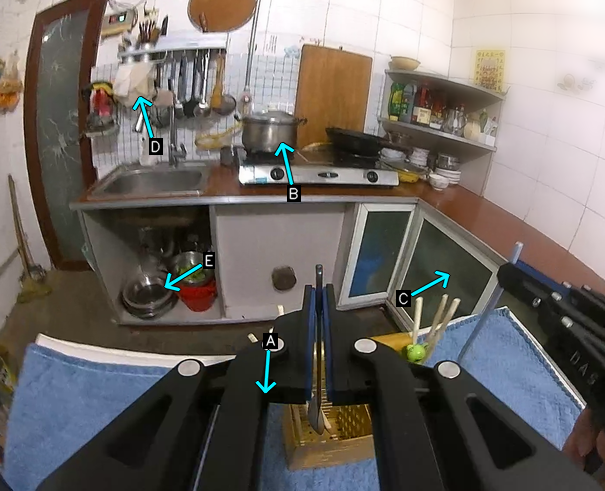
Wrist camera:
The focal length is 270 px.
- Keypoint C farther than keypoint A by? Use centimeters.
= 96.3
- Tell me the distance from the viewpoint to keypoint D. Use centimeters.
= 98.6
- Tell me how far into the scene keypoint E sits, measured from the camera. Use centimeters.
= 124.0
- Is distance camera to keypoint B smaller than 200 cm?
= yes
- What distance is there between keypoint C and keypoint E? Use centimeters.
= 133.5
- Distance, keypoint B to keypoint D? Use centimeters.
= 77.1
